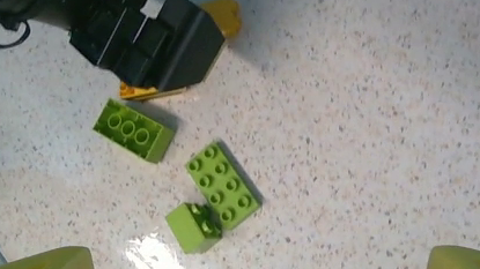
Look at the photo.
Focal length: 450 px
Which side of the frame, right or left, holds the green brick at <144, 136>?
=> left
Picture a shutter sliding up over the image from the bottom. Which gets covered first: the green lego at <193, 228> or the green brick at <144, 136>?
=> the green lego
A horizontal line sweeps up the photo from the bottom edge. Which of the green brick at <144, 136> or the green lego at <193, 228> does it touch first?
=> the green lego
